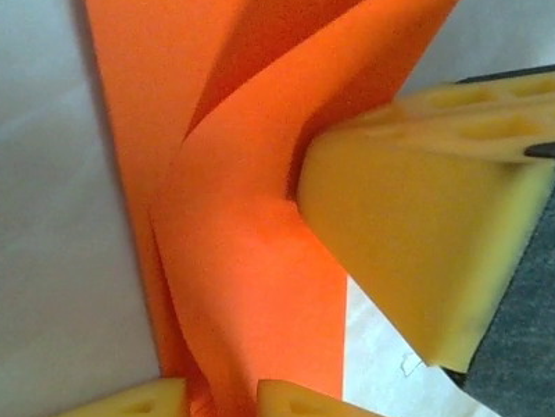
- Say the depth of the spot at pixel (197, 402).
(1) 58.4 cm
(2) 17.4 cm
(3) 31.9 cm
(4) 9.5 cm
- 4
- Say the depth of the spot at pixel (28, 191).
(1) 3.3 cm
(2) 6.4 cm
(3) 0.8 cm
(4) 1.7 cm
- 2
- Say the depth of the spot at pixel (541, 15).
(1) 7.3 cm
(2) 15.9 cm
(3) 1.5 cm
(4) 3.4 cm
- 2
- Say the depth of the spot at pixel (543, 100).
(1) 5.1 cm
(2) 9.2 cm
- 2
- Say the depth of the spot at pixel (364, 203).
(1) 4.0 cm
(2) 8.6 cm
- 2
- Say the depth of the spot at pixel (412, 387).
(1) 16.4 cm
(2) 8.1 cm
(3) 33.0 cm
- 1
